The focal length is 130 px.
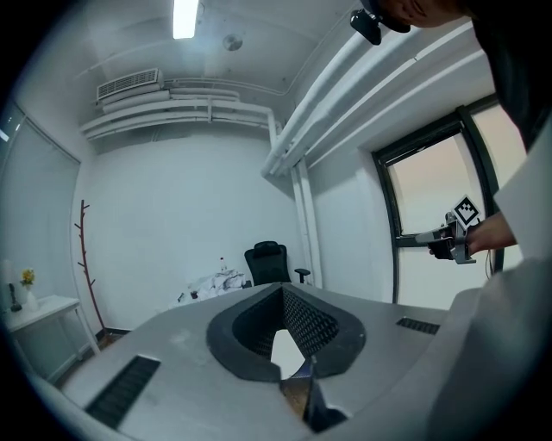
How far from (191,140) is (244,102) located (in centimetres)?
86.3

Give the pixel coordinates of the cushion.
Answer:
(286, 347)

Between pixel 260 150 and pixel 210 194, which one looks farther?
pixel 260 150

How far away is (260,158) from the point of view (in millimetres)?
1765

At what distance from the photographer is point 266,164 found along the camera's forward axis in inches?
59.38

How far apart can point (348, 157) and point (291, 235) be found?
118.8cm

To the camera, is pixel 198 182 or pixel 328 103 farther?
pixel 198 182

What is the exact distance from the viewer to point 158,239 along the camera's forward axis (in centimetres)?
112.8

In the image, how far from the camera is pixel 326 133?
1073 mm

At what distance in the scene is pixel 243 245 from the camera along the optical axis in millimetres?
1514

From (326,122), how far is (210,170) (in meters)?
1.370

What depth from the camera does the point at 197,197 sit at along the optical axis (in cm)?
136.7

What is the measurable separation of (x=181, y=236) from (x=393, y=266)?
2.157m

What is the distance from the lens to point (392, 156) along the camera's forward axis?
0.865 m

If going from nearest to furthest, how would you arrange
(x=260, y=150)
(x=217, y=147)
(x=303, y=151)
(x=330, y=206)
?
1. (x=303, y=151)
2. (x=330, y=206)
3. (x=217, y=147)
4. (x=260, y=150)

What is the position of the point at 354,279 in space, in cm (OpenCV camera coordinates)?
(76.3, 58.1, 111.1)

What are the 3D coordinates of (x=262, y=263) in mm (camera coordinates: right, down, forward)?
(-160, 491, 1455)

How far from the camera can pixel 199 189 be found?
1.383 meters
